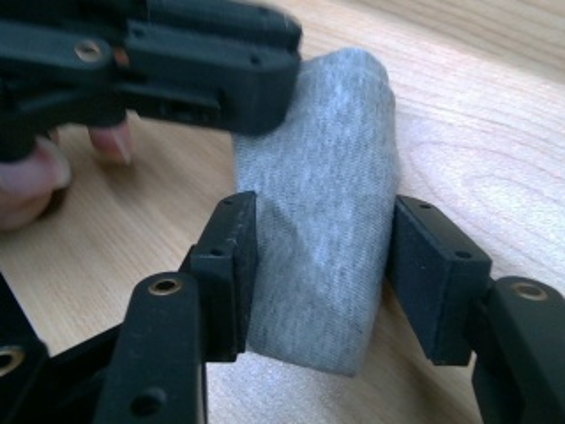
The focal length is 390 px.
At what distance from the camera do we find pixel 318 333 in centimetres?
8.2

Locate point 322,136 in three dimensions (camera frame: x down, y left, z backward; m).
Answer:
(-0.017, -0.009, -0.088)

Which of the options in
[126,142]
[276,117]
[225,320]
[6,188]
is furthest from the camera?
[126,142]

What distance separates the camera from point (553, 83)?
0.383ft

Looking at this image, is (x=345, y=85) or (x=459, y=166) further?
(x=459, y=166)

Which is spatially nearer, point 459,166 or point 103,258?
point 459,166

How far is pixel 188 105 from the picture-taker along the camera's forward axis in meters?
0.096

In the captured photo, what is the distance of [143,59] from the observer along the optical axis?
8.7cm

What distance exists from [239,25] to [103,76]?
0.118 ft

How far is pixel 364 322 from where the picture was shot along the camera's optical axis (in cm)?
8.2

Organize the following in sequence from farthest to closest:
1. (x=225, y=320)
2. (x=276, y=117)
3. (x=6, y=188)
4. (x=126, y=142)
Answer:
(x=126, y=142) → (x=6, y=188) → (x=276, y=117) → (x=225, y=320)

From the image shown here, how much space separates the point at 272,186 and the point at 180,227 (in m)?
0.065

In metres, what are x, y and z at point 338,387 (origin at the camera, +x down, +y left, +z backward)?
(0.049, -0.016, -0.107)

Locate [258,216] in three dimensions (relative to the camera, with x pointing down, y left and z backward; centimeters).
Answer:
(0.1, 0.6, -9.2)

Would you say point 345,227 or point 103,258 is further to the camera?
point 103,258

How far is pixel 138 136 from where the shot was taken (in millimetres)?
171

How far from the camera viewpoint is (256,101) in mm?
89

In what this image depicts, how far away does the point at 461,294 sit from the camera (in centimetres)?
6.7

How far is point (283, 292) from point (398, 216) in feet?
0.103

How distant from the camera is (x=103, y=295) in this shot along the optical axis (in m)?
0.146

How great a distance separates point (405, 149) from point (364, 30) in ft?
0.185

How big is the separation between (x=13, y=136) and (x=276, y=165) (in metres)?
0.057

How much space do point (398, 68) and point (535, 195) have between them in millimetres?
64
